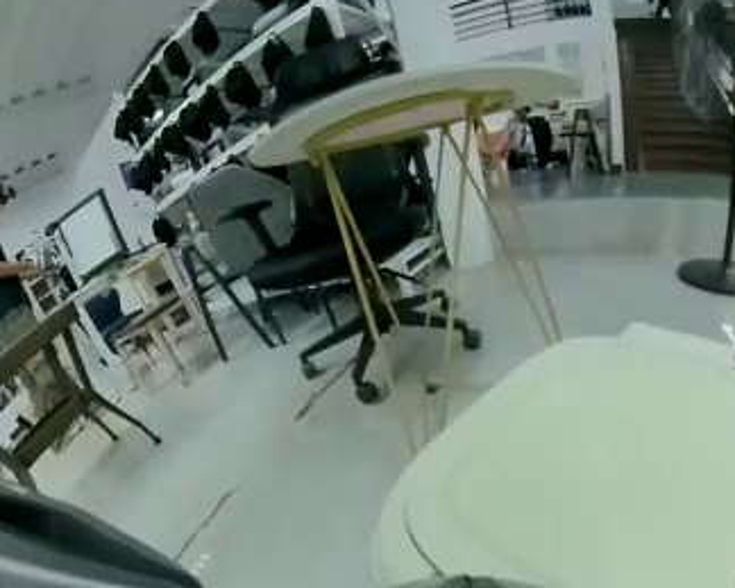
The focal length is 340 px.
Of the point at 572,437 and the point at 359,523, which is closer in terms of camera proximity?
the point at 572,437

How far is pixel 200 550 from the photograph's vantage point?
0.712 meters

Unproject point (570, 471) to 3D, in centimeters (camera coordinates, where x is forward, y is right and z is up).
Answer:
(14.8, 11.0, -9.4)

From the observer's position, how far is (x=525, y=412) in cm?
20.2

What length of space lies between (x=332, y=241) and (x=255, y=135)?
44.86 inches

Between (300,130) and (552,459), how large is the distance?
0.435 meters

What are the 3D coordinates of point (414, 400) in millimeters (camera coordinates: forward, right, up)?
(948, 125, -300)

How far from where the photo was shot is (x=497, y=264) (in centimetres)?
187.2

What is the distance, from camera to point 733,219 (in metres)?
0.908

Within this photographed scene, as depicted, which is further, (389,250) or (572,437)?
(389,250)

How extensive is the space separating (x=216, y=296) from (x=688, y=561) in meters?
2.981

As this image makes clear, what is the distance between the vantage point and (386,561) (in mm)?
148

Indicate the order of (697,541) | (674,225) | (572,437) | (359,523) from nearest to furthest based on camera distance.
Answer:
(697,541) < (572,437) < (359,523) < (674,225)

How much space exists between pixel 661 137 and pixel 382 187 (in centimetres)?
336.7

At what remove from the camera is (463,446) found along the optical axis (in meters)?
0.195

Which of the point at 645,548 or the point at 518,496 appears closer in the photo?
the point at 645,548

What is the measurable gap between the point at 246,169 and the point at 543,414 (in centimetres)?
137.4

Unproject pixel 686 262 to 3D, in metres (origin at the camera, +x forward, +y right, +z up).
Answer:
(1.193, 1.415, 0.263)

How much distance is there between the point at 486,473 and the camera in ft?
0.557

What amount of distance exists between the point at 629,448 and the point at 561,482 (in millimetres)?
50

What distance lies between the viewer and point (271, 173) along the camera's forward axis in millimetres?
1877

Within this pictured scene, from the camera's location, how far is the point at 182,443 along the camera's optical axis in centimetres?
125.5

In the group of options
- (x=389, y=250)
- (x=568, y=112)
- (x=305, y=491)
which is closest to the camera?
(x=305, y=491)
